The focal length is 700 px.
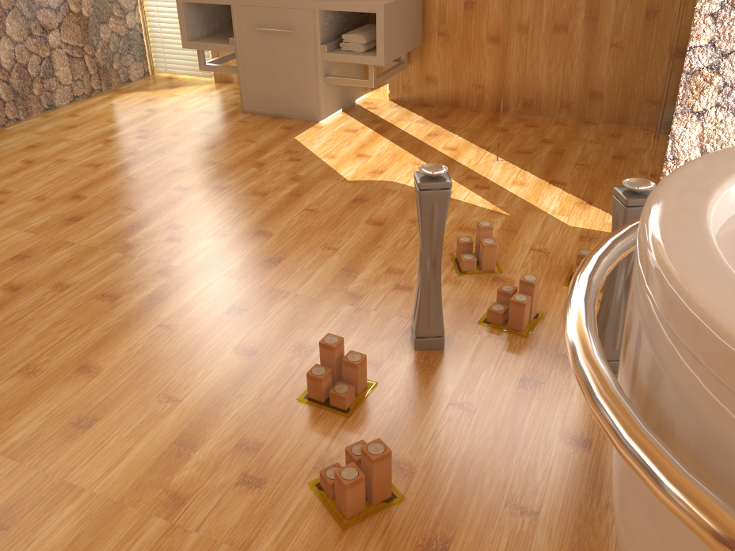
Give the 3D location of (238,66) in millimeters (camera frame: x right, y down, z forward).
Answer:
(-656, -1056, 3548)

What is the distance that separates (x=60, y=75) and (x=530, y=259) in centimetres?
283

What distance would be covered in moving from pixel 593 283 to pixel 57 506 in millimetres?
1093

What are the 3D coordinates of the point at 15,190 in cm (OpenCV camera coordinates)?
(-140, -34, 278)

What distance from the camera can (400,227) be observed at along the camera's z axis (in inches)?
95.8

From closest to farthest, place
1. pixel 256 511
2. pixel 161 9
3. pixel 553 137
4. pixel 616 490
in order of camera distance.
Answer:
pixel 616 490 → pixel 256 511 → pixel 553 137 → pixel 161 9

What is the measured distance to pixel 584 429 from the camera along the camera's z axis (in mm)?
1537

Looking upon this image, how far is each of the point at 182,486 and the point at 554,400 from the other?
84 centimetres

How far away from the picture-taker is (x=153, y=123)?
352cm

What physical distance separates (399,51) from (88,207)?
64.1 inches

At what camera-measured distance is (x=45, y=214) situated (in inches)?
101

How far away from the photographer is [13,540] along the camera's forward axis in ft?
4.25

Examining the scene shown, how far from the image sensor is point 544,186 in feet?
8.98

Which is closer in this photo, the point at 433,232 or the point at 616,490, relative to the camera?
the point at 616,490

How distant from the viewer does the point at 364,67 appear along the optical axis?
381 centimetres

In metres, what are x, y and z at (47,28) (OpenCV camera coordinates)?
(-1.65, -1.28, 3.61)

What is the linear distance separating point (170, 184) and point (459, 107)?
1.63 m

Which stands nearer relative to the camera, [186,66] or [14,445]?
[14,445]

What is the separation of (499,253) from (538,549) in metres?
1.14

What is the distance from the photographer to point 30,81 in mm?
3577

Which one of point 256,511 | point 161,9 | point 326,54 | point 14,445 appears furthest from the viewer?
point 161,9

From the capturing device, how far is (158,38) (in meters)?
4.29

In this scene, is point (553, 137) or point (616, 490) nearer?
point (616, 490)
